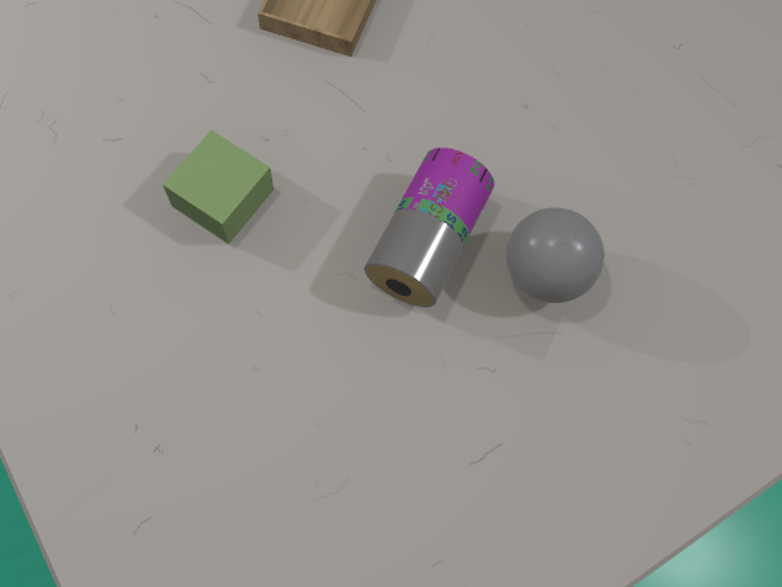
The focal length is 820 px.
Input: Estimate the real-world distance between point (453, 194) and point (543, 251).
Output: approx. 4.4 centimetres
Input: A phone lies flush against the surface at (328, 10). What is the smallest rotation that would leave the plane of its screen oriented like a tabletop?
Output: approx. 0°
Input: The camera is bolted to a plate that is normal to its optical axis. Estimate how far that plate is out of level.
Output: approx. 20°
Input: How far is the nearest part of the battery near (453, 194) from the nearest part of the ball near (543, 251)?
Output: approx. 1.6 centimetres
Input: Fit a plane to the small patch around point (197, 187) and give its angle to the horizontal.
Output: approx. 0°
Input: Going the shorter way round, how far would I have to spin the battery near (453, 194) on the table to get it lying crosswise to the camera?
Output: approx. 64°
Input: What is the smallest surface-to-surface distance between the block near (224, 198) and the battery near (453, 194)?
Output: approx. 5.7 centimetres
